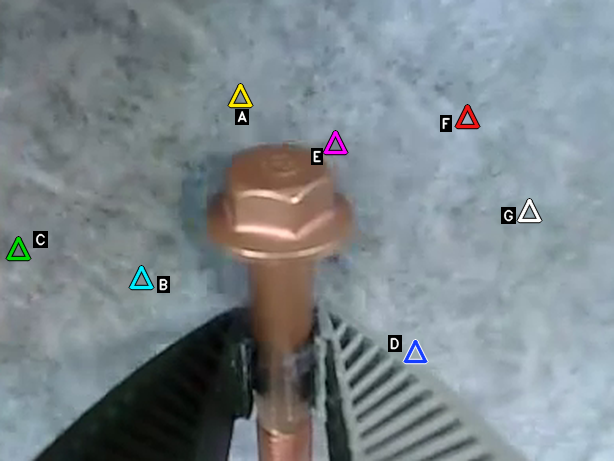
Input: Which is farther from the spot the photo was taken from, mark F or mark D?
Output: mark D
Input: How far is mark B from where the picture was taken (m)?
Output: 0.122
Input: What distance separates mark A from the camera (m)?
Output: 0.108
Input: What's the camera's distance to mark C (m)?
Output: 0.116
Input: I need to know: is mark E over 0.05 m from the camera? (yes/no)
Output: yes
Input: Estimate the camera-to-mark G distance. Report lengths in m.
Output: 0.126
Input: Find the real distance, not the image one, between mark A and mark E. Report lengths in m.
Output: 0.017
